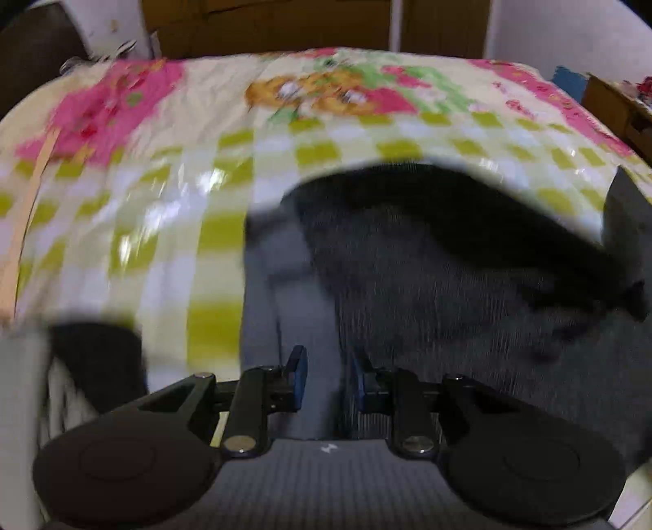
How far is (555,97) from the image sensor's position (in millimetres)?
688

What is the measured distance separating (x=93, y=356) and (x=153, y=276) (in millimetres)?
119

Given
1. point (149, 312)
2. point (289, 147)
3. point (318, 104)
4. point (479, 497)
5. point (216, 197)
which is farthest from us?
point (318, 104)

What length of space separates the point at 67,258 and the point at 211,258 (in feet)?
0.548

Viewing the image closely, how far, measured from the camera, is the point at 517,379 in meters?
0.176

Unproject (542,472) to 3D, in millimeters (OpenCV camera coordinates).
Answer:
(45, 39, 42)

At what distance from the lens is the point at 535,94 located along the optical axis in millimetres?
655

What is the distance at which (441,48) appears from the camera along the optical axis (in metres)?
2.038

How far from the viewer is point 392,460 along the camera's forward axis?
5.5 centimetres

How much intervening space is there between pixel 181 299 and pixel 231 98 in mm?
521

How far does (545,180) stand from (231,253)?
17.08 inches

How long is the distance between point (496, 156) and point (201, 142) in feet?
1.448

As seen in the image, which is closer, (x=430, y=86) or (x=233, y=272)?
(x=233, y=272)

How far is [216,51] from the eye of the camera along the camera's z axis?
1473mm

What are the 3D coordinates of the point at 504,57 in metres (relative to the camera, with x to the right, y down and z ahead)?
(1.696, -2.172, 1.937)

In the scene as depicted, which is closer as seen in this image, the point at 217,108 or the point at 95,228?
the point at 95,228

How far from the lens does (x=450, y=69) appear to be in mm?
689

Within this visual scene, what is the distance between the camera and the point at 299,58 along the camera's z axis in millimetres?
756

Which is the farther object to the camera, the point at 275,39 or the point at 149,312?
the point at 275,39

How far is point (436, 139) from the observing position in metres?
0.384

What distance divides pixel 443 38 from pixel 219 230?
9.754 ft

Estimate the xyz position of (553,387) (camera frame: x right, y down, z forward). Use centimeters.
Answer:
(16.8, 7.8, 17.1)

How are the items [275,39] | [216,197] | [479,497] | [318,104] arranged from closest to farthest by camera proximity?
[479,497] < [216,197] < [318,104] < [275,39]
